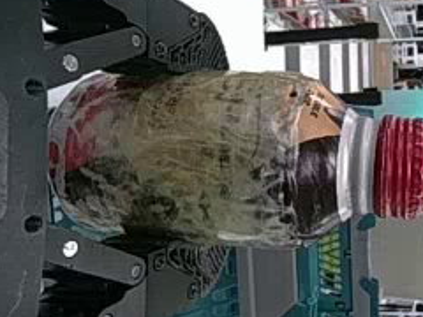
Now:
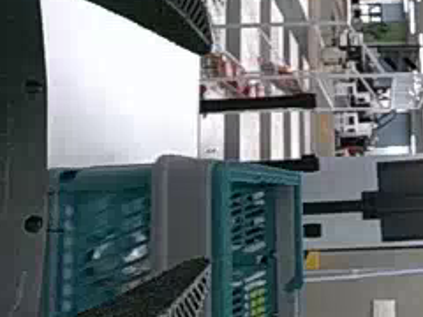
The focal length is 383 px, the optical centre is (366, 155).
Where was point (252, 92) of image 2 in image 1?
[312, 23]
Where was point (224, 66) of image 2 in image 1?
out of view
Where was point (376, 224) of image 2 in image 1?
out of view
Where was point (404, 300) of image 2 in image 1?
out of view
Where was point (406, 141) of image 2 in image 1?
out of view
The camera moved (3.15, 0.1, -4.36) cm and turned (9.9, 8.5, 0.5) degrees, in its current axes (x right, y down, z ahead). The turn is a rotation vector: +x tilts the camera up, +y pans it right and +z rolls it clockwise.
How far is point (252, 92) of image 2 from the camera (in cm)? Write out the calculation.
Match in image 1: (312, 23)
Lens distortion: small
Corrected for the turn = (312, 23) rotated by (-9.9, -8.5, -0.5) degrees = (255, 91)
Shift in x = 255 - 252 = 3 px, too small to triangulate
Estimated depth ≈ 222.8 cm
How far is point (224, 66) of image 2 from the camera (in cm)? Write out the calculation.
Match in image 1: out of view, so can't triangulate
Estimated depth ≈ 188.2 cm
